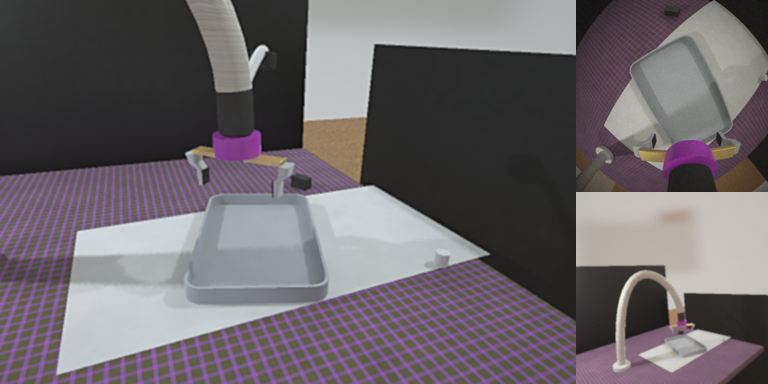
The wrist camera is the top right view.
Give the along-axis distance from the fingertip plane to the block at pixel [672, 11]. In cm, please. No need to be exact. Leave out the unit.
9
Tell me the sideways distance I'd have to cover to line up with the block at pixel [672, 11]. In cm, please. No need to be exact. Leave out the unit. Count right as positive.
-3
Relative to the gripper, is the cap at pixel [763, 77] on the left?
no
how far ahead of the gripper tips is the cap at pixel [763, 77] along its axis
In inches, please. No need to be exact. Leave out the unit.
4
